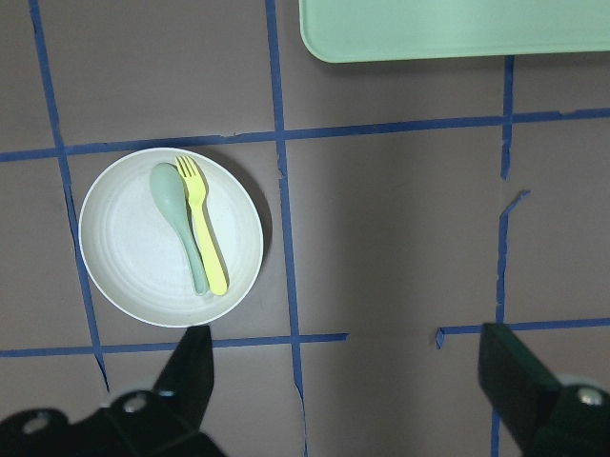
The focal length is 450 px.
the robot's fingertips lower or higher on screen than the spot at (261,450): higher
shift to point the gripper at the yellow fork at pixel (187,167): 15.1 centimeters left; 3.6 centimeters up
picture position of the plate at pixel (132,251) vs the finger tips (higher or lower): higher
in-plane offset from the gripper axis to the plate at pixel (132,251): 22.5 centimeters left; 6.1 centimeters down
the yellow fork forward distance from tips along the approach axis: 32.2 centimeters
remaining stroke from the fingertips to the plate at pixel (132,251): 33.9 centimeters
